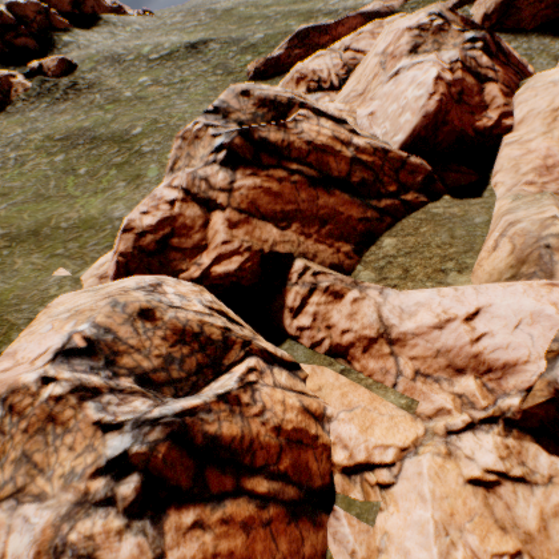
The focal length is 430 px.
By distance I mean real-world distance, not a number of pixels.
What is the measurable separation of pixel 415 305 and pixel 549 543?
8.95 meters

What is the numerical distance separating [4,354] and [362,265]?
14.4 meters

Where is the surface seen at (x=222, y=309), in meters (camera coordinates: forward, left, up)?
(17.18, 2.16, -1.27)

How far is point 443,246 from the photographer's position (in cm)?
1963

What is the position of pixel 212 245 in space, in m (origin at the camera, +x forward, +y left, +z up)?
(19.91, 2.92, 1.42)

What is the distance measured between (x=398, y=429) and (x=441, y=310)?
4.87 metres

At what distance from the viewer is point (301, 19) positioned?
55.7m

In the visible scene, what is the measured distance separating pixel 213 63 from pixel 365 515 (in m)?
51.4

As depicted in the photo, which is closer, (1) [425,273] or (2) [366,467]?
(2) [366,467]

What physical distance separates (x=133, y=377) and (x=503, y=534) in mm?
10963

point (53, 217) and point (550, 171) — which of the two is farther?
point (53, 217)

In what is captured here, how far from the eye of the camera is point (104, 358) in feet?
40.7

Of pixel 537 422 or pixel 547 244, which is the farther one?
pixel 547 244

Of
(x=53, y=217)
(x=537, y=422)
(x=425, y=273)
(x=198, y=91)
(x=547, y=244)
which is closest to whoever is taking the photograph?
(x=537, y=422)

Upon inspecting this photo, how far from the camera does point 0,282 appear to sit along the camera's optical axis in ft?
87.2

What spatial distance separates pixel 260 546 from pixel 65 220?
27029 mm

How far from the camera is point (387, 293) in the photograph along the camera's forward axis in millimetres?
17452

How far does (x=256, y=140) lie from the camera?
21.8 m

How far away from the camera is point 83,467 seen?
9.90m

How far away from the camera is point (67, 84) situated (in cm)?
5326

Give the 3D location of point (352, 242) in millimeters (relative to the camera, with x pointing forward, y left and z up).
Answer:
(21011, -3665, 1715)

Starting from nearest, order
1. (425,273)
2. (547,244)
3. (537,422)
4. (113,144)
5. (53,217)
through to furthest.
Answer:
(537,422)
(547,244)
(425,273)
(53,217)
(113,144)

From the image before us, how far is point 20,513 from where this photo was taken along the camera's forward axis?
365 inches
